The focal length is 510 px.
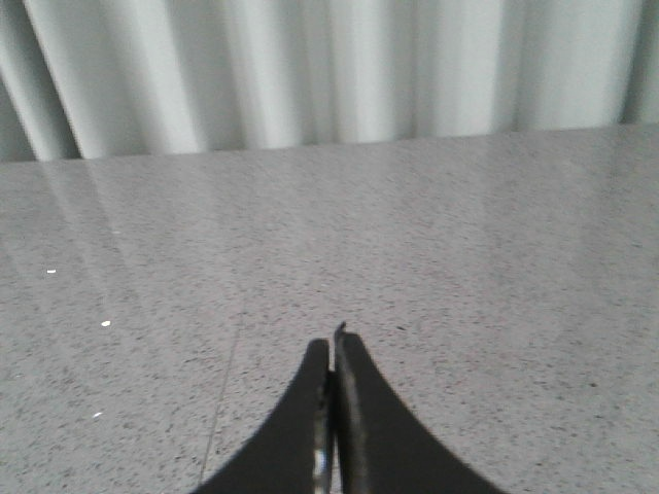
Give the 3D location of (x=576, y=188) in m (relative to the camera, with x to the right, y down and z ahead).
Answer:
(0.263, -0.049, 0.537)

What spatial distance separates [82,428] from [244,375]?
4.09 inches

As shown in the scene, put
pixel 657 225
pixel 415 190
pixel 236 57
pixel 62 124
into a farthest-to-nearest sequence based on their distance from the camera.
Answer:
pixel 62 124
pixel 236 57
pixel 415 190
pixel 657 225

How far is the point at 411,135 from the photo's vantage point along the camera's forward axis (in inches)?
27.56

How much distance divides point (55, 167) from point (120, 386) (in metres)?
0.443

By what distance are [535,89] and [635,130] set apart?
5.31 inches

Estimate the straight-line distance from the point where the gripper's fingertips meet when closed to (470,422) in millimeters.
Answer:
222

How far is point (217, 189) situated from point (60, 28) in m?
0.267

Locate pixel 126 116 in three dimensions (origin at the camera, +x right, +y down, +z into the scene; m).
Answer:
(-0.270, -0.160, 0.688)

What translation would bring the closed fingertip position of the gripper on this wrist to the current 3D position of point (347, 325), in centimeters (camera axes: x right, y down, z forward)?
(1.3, 3.7, 26.6)

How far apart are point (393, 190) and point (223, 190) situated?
0.196 meters

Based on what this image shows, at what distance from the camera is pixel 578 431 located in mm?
296

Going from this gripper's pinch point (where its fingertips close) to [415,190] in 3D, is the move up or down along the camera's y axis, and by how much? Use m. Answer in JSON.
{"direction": "up", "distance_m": 0.080}

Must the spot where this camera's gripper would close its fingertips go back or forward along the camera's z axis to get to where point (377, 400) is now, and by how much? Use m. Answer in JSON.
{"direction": "back", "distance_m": 0.032}

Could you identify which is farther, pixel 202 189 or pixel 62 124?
pixel 62 124

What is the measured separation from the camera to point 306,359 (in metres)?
0.101

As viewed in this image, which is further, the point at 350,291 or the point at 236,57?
the point at 236,57

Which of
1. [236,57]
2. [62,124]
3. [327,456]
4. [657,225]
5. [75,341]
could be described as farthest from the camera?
[62,124]

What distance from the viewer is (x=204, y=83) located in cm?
63.9

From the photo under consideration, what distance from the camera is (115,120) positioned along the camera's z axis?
68.3 cm

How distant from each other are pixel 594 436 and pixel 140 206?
48.0cm

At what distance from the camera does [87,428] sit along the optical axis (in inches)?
12.65

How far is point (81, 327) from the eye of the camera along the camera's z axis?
40.3 cm

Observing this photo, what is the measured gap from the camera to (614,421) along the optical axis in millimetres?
300

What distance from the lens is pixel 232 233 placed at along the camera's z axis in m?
0.508

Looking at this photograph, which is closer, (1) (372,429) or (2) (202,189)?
(1) (372,429)

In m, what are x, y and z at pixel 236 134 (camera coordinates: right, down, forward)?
(-0.124, -0.139, 0.700)
